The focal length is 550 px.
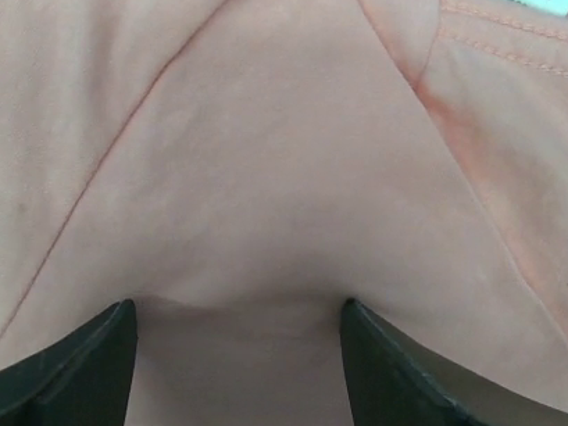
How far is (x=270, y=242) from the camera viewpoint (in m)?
0.147

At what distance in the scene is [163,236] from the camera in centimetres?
14.8

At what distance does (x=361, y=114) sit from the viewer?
15.0cm

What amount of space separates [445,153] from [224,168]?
0.059 m

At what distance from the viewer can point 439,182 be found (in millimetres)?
152

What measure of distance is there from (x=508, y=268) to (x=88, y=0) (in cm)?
13.6

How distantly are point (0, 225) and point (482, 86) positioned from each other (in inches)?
5.47

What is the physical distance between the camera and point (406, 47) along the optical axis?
149mm

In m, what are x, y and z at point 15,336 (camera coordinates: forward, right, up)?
(0.154, -0.079, -0.037)

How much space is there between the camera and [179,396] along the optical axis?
0.154 meters

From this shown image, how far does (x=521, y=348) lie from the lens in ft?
0.512

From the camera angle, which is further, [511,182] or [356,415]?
[511,182]

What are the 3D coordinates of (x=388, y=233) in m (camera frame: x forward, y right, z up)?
(0.152, 0.028, -0.006)

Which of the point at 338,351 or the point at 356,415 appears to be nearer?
the point at 356,415

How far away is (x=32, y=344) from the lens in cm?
15.4

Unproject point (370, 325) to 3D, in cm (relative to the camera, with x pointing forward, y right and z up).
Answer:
(12.1, 1.9, -2.5)

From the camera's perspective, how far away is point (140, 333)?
0.152 metres

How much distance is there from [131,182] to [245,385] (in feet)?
0.217

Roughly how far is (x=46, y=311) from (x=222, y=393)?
0.186 feet

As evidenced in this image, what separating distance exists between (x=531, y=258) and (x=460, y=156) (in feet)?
0.114
